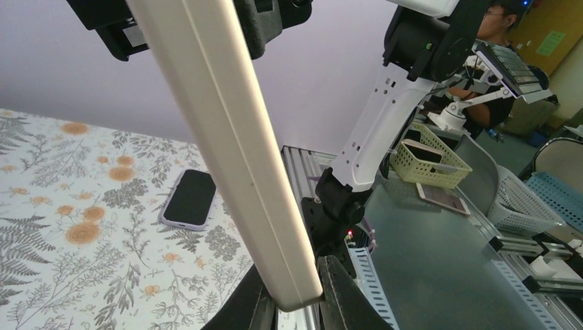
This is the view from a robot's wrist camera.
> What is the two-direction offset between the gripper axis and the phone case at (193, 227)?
0.173 m to the left, 0.235 m down.
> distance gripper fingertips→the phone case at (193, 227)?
Approx. 0.444 m.
